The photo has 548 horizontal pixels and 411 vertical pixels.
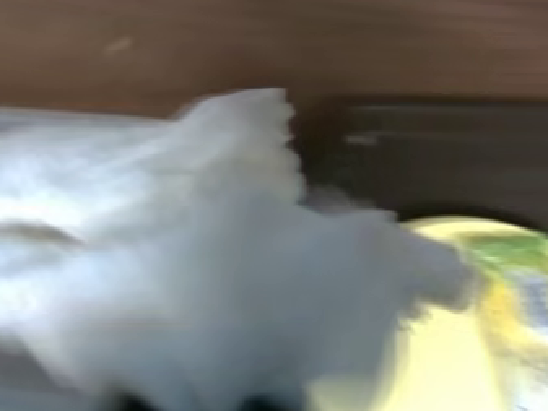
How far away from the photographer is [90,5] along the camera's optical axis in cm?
35.0

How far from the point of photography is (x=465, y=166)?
12.76 inches

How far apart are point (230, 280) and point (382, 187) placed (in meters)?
0.23

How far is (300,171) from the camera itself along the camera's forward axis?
0.32 meters

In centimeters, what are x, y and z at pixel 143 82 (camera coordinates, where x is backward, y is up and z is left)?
(-33.5, 8.1, 8.5)

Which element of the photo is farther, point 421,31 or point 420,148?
point 421,31

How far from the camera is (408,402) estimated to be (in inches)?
11.19

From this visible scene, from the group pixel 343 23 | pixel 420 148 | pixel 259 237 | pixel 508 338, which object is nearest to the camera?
pixel 259 237

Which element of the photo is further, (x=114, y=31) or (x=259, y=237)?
(x=114, y=31)

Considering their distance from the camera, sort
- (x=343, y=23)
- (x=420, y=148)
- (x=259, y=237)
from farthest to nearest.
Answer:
(x=343, y=23) → (x=420, y=148) → (x=259, y=237)

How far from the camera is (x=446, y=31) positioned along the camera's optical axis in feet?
1.16

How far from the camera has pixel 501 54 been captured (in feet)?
1.15

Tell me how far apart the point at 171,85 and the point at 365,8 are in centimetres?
13.7

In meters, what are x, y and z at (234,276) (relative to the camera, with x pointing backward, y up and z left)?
(-0.101, -0.014, 0.008)

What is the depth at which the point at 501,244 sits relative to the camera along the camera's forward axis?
0.951 ft

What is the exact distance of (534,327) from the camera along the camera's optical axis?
0.28 meters

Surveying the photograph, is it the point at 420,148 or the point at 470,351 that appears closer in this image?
the point at 470,351

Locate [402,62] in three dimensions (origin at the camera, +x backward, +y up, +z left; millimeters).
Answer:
(-346, 91, -79)

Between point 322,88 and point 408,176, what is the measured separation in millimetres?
76

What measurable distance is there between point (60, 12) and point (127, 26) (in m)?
0.05

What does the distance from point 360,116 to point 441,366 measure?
14.7 cm

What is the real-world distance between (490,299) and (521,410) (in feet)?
0.17

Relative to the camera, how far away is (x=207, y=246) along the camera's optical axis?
0.10 metres
